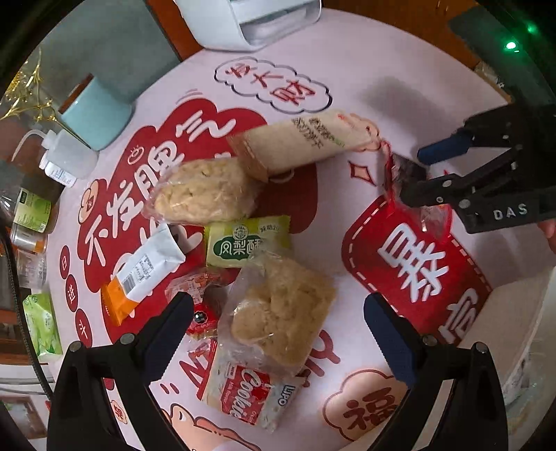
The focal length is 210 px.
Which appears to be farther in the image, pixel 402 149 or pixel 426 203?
pixel 402 149

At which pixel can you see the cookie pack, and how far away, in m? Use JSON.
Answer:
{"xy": [251, 396], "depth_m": 0.130}

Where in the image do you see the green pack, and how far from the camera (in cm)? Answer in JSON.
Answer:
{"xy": [246, 241], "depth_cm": 16.1}

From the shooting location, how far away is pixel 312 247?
0.551 feet

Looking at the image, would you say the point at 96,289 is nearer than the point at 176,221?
No

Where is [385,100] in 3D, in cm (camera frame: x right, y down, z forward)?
(13.2, -16.2, 19.5)

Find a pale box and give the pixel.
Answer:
(514,332)

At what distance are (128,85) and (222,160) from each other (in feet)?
1.298

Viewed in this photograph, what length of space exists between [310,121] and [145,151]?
0.223 m

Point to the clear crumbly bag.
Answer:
(281, 309)

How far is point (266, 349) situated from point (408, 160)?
187 mm

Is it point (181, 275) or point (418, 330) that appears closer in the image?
point (418, 330)

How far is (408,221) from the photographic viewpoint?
0.158 meters

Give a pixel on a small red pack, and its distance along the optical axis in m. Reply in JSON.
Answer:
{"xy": [198, 299], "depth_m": 0.142}

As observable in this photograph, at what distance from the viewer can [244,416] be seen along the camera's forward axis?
12.7 centimetres

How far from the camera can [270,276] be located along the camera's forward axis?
13.5 centimetres

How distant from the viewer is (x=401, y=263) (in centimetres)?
15.1

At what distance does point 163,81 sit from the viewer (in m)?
0.299

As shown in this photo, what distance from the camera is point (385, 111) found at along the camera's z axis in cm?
19.0

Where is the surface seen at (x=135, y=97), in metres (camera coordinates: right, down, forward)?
(-0.309, -0.302, 0.317)

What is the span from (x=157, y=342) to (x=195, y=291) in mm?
76

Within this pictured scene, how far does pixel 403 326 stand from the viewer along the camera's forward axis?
73 millimetres
